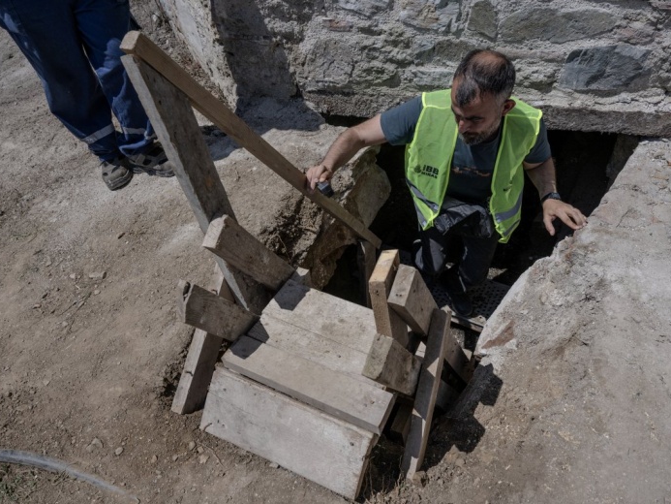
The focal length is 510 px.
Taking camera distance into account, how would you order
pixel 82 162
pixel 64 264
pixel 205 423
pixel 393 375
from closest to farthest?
pixel 393 375 < pixel 205 423 < pixel 64 264 < pixel 82 162

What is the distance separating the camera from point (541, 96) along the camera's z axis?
312 cm

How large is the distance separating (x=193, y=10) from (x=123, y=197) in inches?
55.9

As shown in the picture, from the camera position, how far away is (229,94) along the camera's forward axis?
154 inches

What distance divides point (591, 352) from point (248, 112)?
9.18 ft

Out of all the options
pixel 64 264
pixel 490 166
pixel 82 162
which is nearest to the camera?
pixel 490 166

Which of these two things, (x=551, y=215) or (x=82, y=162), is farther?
(x=82, y=162)

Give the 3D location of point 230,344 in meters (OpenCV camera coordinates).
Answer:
(-0.49, 0.44, 2.43)

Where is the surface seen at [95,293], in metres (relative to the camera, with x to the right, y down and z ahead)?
(-1.42, 0.24, 3.06)

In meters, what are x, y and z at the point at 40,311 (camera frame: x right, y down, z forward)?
(-1.72, 0.35, 3.03)

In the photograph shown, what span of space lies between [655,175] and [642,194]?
198 mm

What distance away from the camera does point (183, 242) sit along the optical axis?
3.20m

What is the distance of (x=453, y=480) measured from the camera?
2127 mm

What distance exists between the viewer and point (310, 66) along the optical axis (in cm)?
351

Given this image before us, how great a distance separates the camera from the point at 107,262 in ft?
10.6

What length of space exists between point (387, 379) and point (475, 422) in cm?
68

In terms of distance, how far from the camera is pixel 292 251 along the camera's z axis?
10.3 feet

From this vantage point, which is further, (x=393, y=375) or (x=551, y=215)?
(x=551, y=215)

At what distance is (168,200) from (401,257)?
2036 mm

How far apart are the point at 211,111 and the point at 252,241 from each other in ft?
1.81

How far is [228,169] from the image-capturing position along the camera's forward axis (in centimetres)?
354

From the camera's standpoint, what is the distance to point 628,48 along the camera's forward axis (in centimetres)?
277

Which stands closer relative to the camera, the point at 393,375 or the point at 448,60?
the point at 393,375
